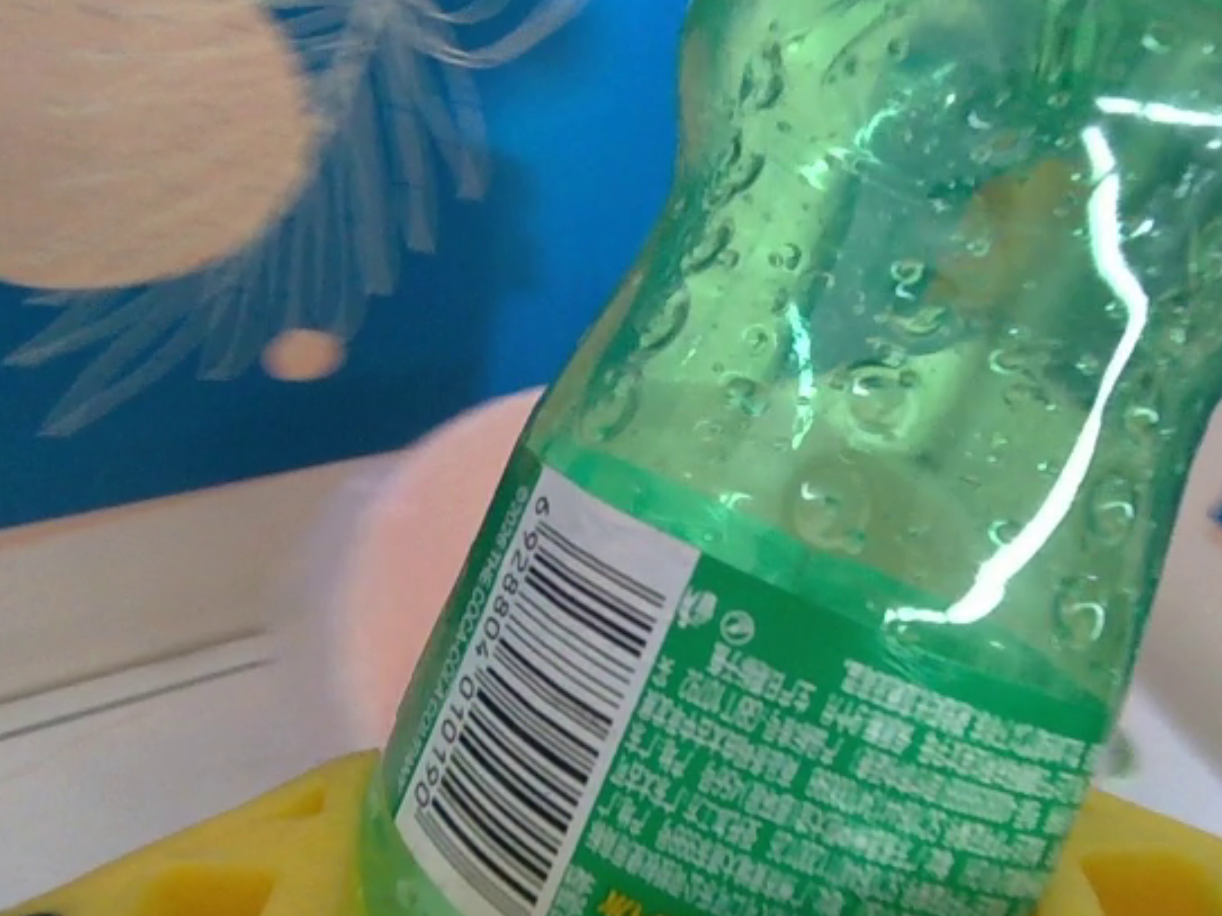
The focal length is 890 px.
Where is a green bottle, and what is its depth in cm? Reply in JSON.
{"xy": [764, 701], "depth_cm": 5.5}
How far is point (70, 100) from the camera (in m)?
0.355
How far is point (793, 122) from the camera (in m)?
0.064
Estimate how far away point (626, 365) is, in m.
0.064
